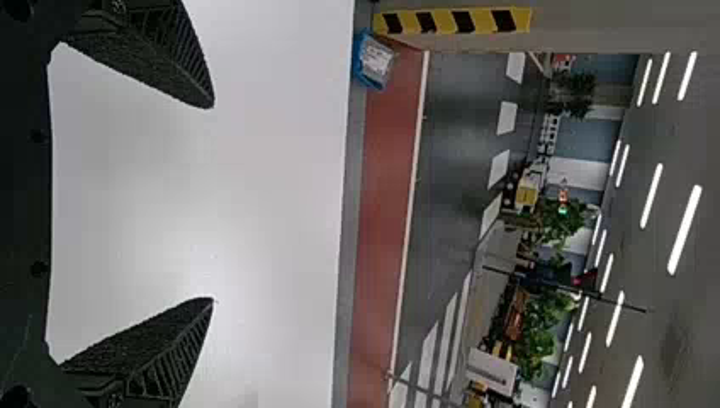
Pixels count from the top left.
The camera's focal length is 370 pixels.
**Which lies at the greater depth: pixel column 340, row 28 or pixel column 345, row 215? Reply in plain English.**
Pixel column 345, row 215, by depth.

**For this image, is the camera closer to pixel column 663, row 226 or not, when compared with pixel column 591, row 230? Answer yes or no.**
yes

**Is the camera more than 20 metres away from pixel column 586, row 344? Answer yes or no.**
no

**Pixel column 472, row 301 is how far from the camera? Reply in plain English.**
I'd say 6.84 metres.

